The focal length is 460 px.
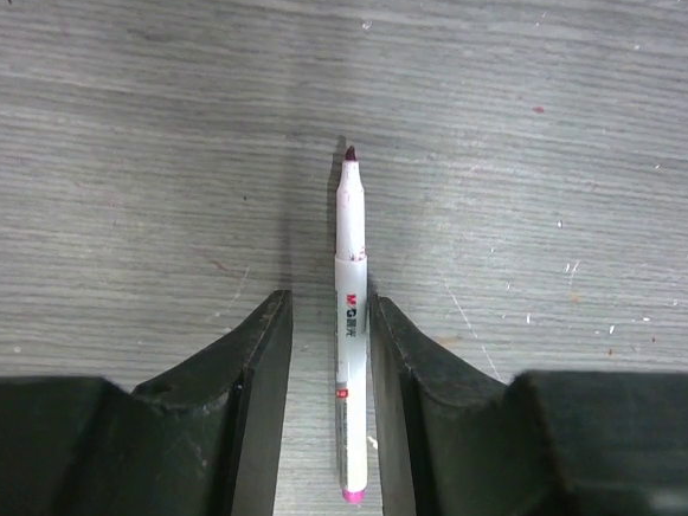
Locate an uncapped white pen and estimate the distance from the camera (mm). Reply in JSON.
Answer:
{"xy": [352, 321], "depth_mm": 150}

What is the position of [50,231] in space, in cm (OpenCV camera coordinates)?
(-8.6, -0.8, 13.3)

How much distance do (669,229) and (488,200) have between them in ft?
0.223

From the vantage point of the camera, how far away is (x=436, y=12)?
4.89 inches

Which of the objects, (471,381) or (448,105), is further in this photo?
(448,105)

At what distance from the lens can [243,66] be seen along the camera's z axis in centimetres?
12.3

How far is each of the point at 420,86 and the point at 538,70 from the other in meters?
0.035

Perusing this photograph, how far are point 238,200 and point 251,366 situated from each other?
64 millimetres

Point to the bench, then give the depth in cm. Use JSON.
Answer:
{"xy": [134, 143], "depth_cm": 12.7}

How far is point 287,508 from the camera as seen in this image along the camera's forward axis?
185mm

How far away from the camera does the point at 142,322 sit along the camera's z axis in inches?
5.80

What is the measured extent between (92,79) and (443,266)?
0.116 metres

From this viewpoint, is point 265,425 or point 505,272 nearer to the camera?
point 265,425

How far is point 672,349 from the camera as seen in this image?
18.0cm

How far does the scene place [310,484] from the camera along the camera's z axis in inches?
7.18

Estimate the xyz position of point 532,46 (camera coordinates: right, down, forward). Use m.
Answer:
(0.054, -0.060, 0.131)

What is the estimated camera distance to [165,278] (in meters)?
0.143

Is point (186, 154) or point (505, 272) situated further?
point (505, 272)

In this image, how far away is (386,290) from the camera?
15.4cm
